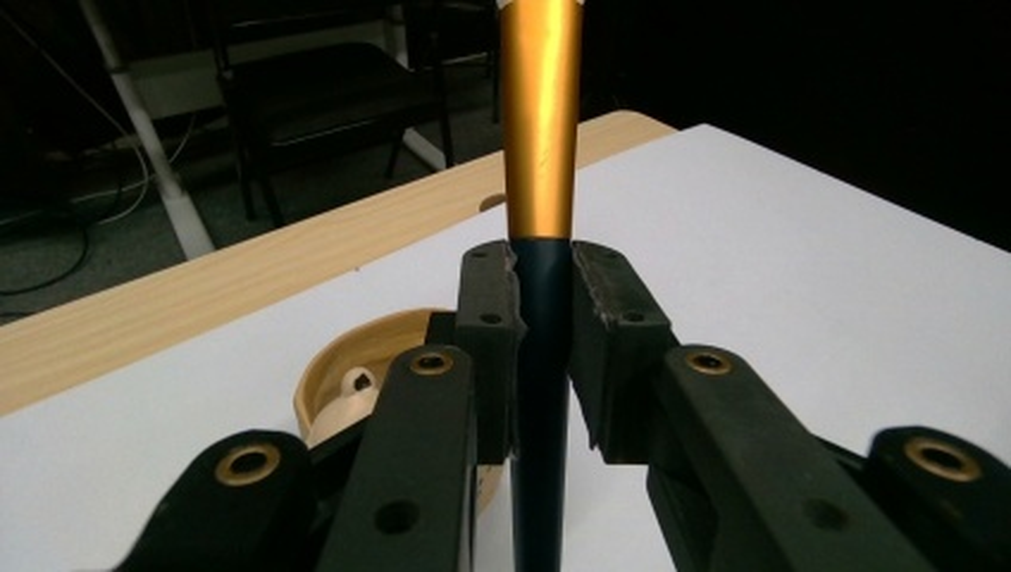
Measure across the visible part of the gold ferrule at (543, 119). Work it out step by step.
Actual size ~ 1.2 cm
Opposite edges: (504, 119), (575, 119)
Size in pixels = 575 - 504 = 71 px
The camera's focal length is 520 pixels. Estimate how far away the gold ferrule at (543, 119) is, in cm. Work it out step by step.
Depth = focal length * actual size / size in pixels = 520 * 1.2 / 71 = 8.8 cm
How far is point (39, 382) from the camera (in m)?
0.293
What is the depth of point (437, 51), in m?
1.100
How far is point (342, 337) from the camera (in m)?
0.200
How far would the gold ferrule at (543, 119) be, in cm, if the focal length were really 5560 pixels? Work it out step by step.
Depth = focal length * actual size / size in pixels = 5560 * 1.2 / 71 = 94.0 cm
